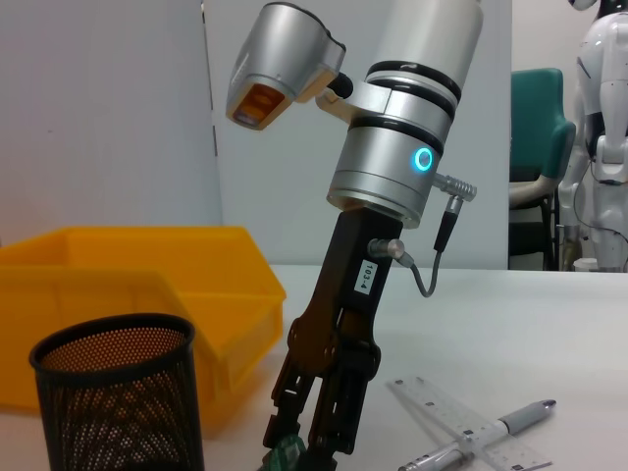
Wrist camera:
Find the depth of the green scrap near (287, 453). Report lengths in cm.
32.3 cm
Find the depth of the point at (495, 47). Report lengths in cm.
72.7 cm
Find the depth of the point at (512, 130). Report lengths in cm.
178.2 cm
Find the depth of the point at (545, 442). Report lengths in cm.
38.3 cm
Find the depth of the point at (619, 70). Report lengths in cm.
167.9 cm
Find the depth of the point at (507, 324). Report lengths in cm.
58.2 cm
